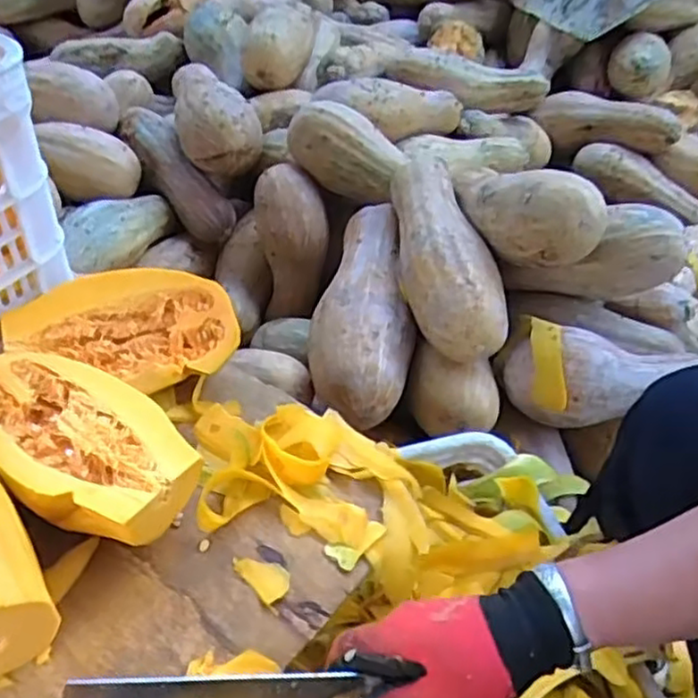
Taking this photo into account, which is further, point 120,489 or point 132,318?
point 132,318

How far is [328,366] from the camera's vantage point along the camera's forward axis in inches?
33.82

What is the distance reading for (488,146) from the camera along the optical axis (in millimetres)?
1297

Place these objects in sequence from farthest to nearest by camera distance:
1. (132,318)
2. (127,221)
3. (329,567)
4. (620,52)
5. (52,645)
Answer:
(620,52), (127,221), (132,318), (329,567), (52,645)

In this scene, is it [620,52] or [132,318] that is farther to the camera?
[620,52]

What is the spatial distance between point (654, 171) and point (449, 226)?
58.9cm

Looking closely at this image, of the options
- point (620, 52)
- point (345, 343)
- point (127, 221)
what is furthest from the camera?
point (620, 52)

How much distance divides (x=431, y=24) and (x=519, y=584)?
1.33 m

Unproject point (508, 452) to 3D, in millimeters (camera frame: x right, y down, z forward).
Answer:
(167, 110, 749)

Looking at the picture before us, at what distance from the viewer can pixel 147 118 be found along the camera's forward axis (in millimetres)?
1192

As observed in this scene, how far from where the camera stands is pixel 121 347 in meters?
0.68

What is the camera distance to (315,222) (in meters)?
1.08

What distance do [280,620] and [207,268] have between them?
0.73m

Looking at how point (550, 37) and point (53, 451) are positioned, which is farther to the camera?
point (550, 37)

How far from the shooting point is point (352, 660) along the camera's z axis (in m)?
0.43

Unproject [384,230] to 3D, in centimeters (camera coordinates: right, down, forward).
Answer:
(4.9, -16.7, 100.8)

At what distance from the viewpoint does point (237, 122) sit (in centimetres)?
107.5

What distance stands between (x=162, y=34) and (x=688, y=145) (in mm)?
1019

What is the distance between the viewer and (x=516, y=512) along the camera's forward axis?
2.226 feet

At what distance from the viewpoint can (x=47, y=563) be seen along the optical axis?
0.54 meters

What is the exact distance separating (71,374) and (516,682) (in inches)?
17.02

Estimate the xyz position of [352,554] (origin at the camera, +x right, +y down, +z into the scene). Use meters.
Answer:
(0.002, 0.175, 0.596)

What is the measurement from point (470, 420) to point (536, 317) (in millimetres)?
172
